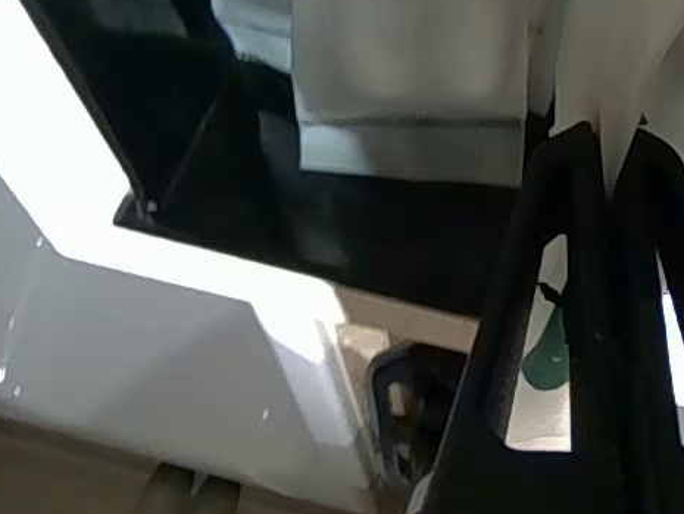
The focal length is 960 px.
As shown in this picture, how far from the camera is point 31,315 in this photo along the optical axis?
1.238m

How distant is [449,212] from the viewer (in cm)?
18.2

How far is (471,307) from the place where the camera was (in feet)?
0.569

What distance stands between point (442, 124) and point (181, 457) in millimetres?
1352

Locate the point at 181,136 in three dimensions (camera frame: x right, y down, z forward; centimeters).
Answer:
(-3.0, -2.3, 19.0)

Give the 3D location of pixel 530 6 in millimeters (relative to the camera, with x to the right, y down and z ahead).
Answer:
(29, -39, 145)

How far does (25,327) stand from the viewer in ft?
4.178

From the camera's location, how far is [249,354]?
1073mm

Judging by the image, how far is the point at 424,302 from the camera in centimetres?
17.6

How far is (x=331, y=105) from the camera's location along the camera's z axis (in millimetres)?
171

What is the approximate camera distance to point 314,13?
0.146 metres

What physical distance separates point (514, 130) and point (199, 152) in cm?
6.2

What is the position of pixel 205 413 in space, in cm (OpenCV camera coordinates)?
(-16.5, 19.5, 127.2)

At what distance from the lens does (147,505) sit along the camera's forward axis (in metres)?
1.789
